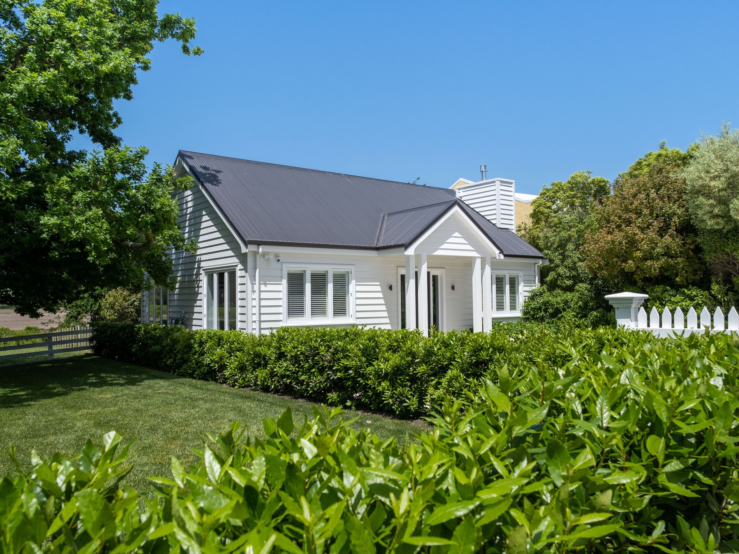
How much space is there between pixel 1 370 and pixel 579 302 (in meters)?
19.7

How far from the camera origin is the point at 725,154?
54.0 ft

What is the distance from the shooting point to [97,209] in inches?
445

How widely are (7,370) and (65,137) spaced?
23.8 ft

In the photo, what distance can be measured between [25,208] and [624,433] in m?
14.6

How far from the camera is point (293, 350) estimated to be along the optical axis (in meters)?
9.82

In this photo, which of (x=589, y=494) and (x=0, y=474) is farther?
(x=0, y=474)

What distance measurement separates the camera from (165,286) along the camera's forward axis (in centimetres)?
1513

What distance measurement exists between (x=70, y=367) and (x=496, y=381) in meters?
13.6

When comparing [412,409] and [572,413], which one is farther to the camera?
[412,409]

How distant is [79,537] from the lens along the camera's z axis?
1.24 m

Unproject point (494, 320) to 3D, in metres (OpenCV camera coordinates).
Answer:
(4.79, 1.68, 19.05)

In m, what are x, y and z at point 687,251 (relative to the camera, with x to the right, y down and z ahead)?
(10.83, -0.86, 17.25)

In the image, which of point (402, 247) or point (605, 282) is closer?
point (402, 247)

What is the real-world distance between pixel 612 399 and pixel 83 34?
15.0 metres

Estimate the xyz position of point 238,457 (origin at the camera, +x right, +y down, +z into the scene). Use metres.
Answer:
(-0.48, 0.66, 1.78)

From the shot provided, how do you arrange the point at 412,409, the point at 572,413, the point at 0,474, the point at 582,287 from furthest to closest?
the point at 582,287
the point at 412,409
the point at 0,474
the point at 572,413

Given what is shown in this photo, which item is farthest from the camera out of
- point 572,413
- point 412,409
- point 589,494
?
point 412,409

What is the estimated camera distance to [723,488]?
2093mm

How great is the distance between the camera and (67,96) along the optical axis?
39.0ft

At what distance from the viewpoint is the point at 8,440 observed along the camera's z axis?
693 centimetres

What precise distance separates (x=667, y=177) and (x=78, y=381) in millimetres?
19907

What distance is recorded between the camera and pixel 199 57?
17.1 meters
